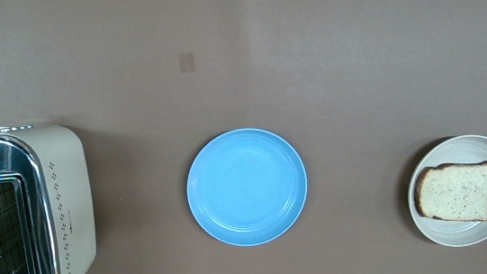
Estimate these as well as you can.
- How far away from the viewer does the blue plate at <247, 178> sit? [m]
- 0.585 m
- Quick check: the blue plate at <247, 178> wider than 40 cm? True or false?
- false
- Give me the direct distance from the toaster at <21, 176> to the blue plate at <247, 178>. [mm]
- 337 mm
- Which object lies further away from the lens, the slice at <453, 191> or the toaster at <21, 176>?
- the slice
